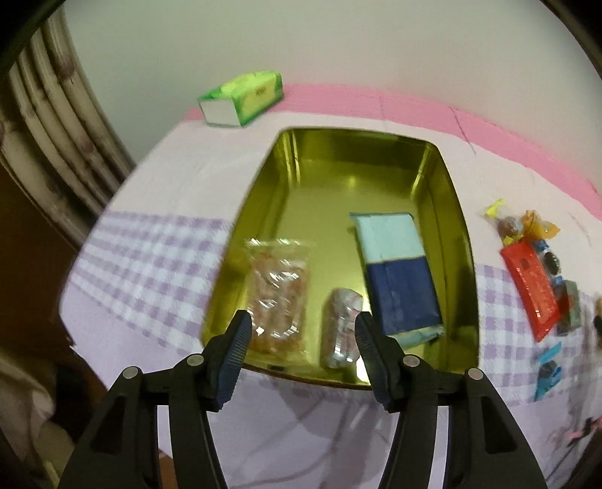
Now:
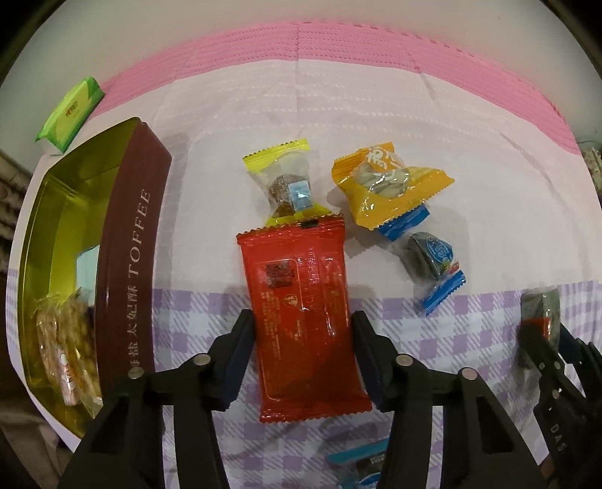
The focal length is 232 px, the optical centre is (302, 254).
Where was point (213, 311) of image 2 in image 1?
[486, 276]
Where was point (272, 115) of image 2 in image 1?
[477, 178]
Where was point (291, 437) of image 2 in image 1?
[519, 356]
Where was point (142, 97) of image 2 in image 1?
[355, 119]
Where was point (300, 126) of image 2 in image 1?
[493, 191]
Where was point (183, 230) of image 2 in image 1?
hidden
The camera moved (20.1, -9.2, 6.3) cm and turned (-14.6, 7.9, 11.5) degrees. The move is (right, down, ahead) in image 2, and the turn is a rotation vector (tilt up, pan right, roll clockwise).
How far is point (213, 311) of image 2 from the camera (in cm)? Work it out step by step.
Same point in image 1: (486, 276)
Lens distortion: too large to triangulate
Depth by eye ~ 12.6 cm
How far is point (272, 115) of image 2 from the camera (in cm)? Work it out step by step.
Same point in image 1: (477, 178)
Lens distortion: too large to triangulate
Depth by eye ~ 16.3 cm
